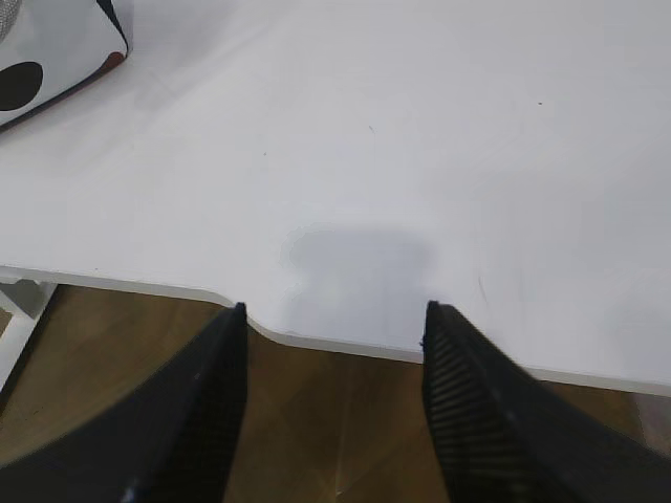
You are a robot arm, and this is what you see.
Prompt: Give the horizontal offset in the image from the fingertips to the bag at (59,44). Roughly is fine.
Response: Left: 0.22 m.

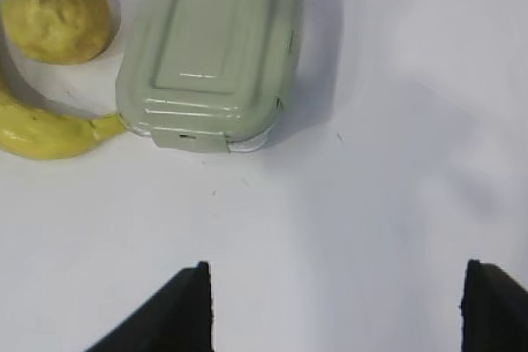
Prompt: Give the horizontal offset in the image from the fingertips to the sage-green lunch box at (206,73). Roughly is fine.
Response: Left: 0.07 m.

